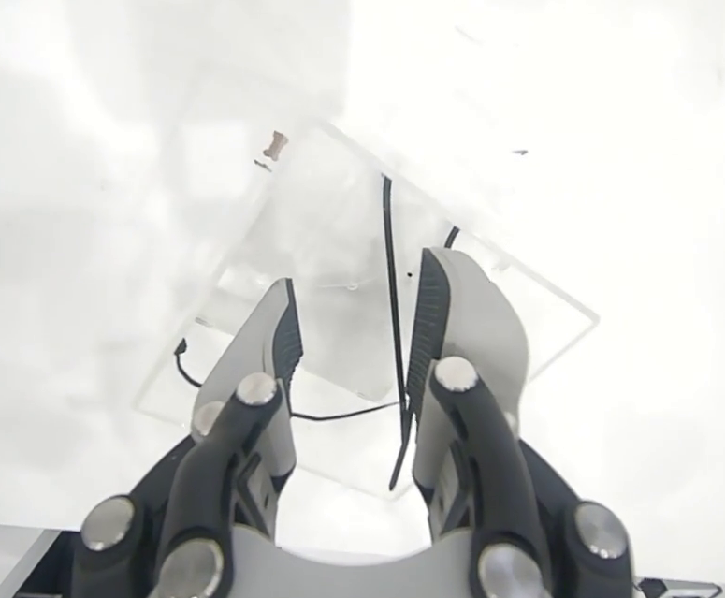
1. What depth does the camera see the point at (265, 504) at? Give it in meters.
0.08 m.
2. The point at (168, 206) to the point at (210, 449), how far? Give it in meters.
0.08 m.
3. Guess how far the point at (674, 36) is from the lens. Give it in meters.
0.12 m.
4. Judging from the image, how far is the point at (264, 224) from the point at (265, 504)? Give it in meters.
0.08 m.
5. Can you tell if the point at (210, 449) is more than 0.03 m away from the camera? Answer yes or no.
Yes.
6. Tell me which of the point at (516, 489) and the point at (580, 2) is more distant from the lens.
The point at (580, 2).
